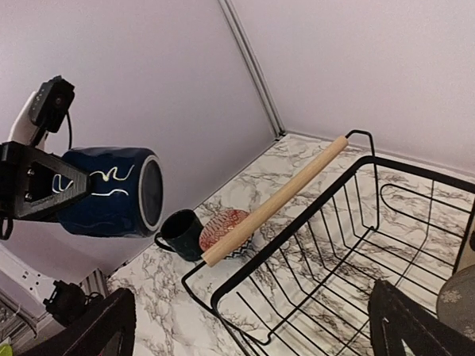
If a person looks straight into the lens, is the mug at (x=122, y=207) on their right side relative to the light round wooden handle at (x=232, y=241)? yes
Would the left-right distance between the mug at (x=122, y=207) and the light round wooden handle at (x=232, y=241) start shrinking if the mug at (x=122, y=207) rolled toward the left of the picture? no
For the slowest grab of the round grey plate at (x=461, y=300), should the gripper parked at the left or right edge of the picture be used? left
